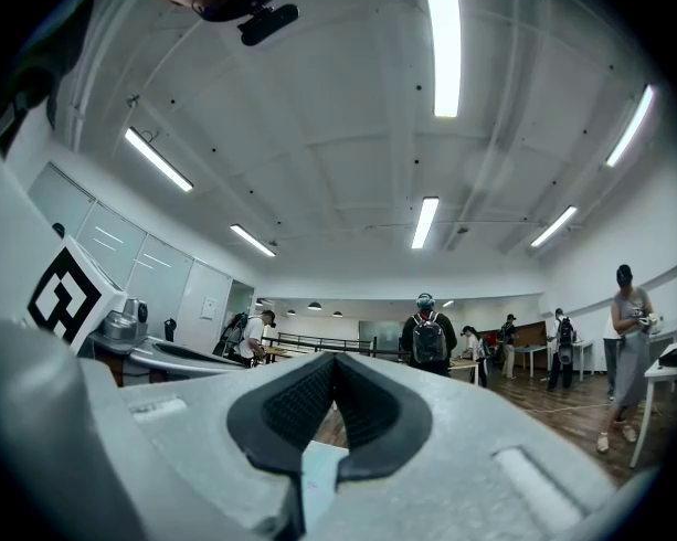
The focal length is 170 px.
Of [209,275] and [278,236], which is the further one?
[278,236]

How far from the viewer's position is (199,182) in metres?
2.402

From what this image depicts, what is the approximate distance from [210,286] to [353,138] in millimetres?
3834

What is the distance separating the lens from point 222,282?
3379 mm

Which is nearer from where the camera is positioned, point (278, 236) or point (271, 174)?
point (271, 174)

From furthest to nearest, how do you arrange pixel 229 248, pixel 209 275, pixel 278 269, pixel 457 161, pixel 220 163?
pixel 278 269 > pixel 229 248 > pixel 209 275 > pixel 220 163 > pixel 457 161

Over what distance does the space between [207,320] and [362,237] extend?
3996 mm

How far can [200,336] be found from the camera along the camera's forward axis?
271.7 centimetres

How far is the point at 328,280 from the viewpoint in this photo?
13.775 ft

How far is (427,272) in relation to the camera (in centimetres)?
364.8

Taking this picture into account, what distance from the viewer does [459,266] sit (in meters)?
3.474

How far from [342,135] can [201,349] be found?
4.578 m

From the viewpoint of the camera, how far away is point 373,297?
378.1 cm

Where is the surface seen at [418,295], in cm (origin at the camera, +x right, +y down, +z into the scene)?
(179.5, 56.2, 354.3)

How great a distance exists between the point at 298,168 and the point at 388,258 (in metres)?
2.812

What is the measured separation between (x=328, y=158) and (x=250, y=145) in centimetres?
119.4

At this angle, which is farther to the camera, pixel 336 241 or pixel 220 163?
pixel 336 241

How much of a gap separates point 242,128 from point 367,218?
2.665m

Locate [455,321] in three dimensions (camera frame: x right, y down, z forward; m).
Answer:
(4.905, 2.152, 6.014)

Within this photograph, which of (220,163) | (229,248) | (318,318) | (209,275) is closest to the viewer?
(220,163)

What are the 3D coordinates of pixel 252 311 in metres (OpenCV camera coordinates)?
(-2.409, 1.165, 4.283)

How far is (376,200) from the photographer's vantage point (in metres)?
2.845

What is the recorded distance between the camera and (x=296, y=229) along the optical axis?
3863mm
